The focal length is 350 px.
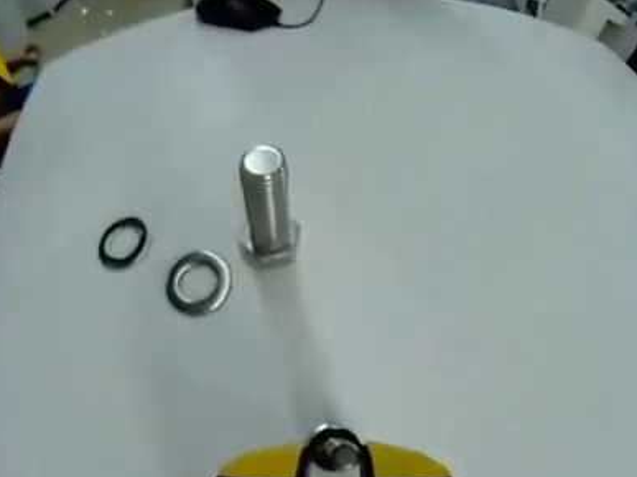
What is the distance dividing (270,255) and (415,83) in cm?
22.0

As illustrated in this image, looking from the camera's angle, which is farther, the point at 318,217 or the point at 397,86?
the point at 397,86

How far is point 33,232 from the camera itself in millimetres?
190

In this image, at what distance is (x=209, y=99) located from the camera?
26.0 centimetres

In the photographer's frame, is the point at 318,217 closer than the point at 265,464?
No

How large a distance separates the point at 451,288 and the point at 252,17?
13.34 inches

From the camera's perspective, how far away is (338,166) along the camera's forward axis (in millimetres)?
224

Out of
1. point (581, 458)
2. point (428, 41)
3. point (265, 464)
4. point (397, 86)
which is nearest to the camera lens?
point (265, 464)

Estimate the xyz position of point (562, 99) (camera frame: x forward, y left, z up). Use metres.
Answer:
(0.327, -0.291, 0.184)

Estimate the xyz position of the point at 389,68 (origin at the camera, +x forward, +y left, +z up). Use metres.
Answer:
(0.299, -0.065, 0.163)

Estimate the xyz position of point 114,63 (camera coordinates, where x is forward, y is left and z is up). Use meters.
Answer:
(0.304, 0.222, 0.204)

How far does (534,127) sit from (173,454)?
0.378m

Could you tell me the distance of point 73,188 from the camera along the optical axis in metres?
0.210

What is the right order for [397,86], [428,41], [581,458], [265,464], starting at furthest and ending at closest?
[428,41]
[397,86]
[581,458]
[265,464]

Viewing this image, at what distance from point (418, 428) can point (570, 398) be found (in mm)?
103

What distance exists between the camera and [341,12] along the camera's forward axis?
37.0 centimetres

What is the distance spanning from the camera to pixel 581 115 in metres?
0.317

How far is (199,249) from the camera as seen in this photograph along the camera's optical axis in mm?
187

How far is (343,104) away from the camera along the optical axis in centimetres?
26.1

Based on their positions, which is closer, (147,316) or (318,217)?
(147,316)

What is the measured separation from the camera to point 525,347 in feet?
0.549

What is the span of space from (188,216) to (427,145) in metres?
0.171

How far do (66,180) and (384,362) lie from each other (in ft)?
0.839
